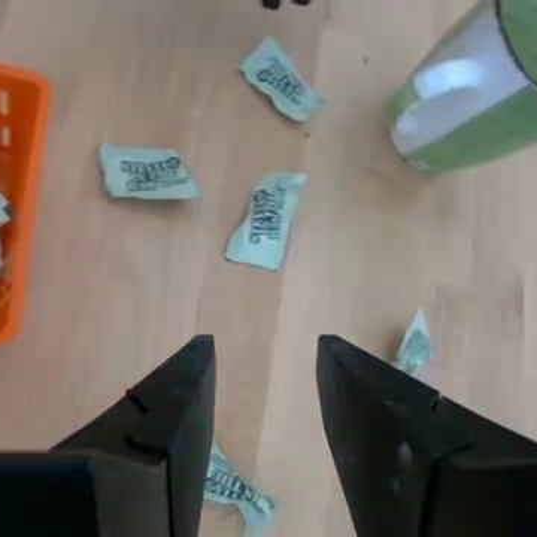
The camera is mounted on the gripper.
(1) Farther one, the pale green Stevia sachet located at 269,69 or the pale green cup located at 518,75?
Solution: The pale green Stevia sachet.
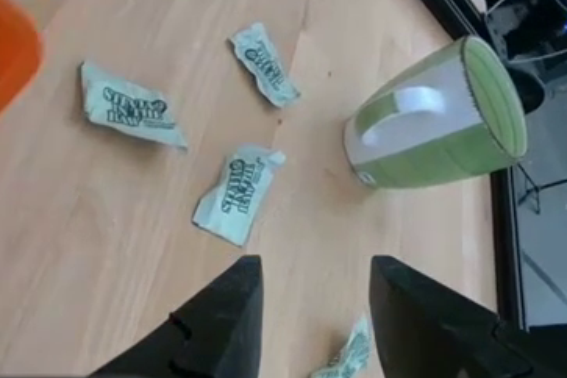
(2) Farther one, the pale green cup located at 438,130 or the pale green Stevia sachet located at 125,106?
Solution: The pale green cup.
